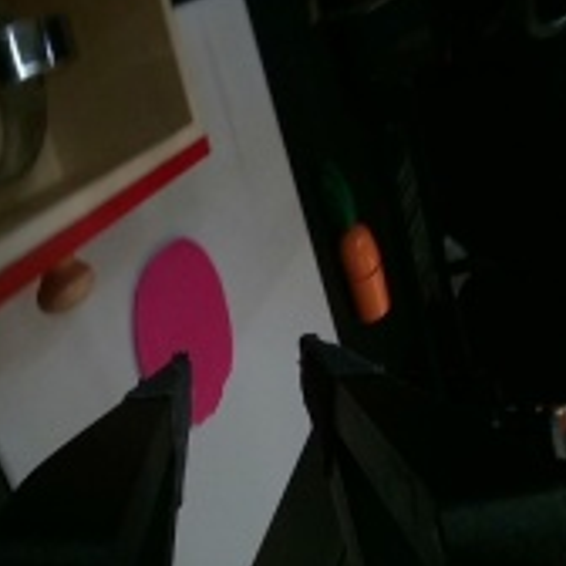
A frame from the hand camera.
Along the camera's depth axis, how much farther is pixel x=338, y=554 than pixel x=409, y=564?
262 millimeters
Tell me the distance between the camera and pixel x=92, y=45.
187 millimeters
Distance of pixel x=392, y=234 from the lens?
543 millimeters
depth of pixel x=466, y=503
76 millimeters
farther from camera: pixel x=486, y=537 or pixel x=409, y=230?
pixel x=409, y=230
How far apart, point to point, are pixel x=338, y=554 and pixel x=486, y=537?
319 millimeters
